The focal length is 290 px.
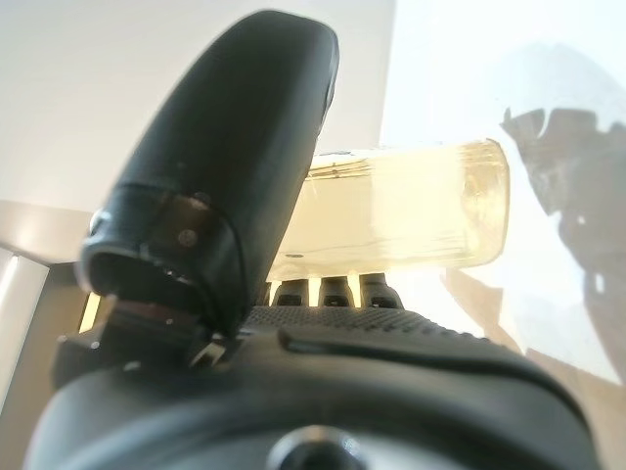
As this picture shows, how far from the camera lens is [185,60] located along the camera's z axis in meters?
0.28

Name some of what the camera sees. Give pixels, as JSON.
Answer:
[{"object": "bottle", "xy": [391, 220]}]
